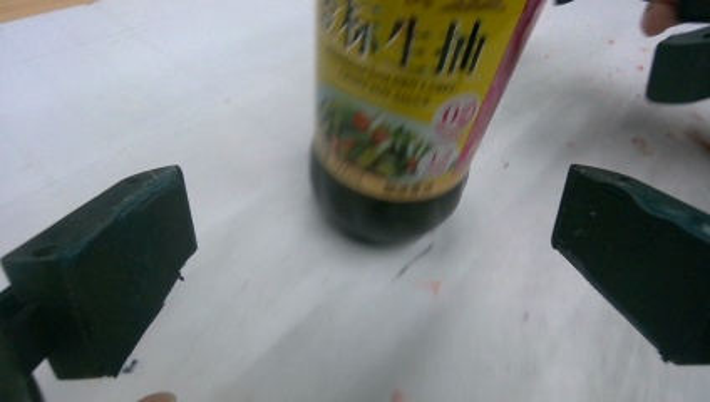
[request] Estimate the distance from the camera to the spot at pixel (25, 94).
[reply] about 19.3 centimeters
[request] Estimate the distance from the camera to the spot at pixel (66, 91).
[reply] about 21.3 centimeters
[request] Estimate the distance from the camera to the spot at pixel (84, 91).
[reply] about 22.2 centimeters
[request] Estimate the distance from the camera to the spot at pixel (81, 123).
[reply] about 19.8 centimeters
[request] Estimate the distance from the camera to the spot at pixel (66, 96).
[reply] about 20.9 centimeters
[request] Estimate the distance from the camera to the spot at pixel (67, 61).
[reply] about 23.7 centimeters
